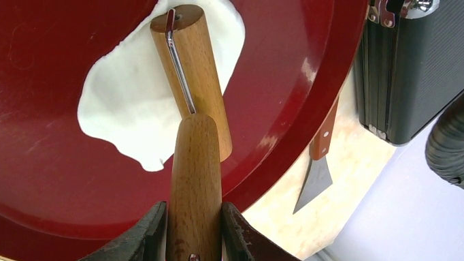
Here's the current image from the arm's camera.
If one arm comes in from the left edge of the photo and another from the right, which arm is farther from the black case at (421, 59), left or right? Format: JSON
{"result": "left"}
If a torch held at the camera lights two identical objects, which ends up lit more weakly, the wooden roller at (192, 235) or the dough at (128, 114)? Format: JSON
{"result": "the dough"}
